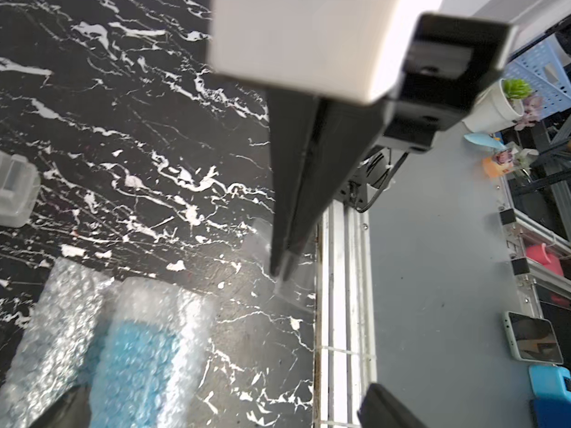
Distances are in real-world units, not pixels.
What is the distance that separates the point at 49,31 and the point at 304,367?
0.443 metres

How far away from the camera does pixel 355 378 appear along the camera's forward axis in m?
0.390

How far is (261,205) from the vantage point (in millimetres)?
393

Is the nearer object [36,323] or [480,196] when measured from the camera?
[36,323]

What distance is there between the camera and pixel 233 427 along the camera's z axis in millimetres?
284

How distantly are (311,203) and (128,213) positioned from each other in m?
0.231

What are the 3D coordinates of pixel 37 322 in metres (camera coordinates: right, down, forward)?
(-0.192, 0.079, 0.206)

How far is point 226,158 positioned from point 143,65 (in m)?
0.143

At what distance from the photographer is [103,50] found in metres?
0.328

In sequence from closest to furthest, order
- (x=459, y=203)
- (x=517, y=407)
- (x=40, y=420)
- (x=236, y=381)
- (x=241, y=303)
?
1. (x=40, y=420)
2. (x=236, y=381)
3. (x=241, y=303)
4. (x=517, y=407)
5. (x=459, y=203)

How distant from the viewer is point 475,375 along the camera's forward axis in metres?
0.531

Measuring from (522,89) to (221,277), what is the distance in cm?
82.2

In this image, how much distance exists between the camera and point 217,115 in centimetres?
39.7

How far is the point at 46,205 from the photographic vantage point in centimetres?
24.5

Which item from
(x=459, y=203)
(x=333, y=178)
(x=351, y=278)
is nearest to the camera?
(x=333, y=178)

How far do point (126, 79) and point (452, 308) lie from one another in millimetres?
576

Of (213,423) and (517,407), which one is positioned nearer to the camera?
(213,423)

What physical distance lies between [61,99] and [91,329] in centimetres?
21.8

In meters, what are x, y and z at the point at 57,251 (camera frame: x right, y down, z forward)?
(-0.201, 0.030, 0.240)

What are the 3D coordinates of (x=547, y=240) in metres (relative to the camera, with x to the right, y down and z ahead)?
(0.577, 0.058, 0.819)

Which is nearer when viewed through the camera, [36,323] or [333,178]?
[333,178]

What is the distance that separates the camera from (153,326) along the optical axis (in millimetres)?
224

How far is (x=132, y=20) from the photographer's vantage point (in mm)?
365
